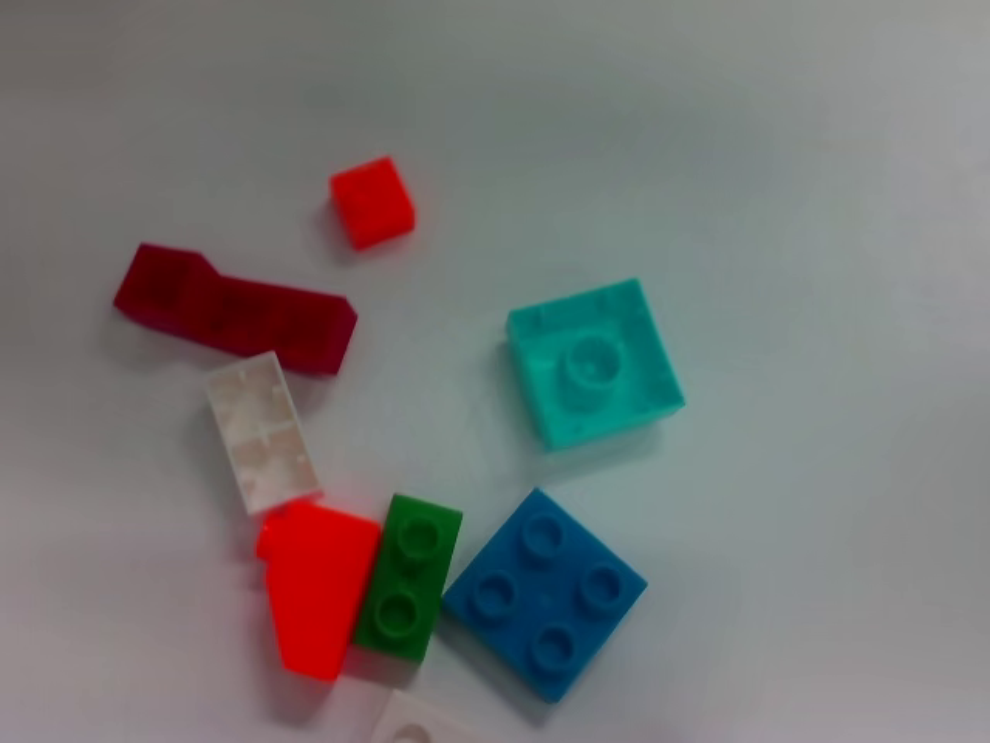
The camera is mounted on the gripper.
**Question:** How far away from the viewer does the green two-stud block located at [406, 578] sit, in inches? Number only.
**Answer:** 7.5

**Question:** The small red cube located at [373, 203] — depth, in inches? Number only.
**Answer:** 8.6

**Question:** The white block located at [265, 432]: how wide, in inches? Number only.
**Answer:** 0.6

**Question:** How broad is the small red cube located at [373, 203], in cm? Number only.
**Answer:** 1.8

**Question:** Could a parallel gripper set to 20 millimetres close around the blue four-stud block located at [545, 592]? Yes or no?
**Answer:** no

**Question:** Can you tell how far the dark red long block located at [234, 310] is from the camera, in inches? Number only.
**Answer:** 8.1

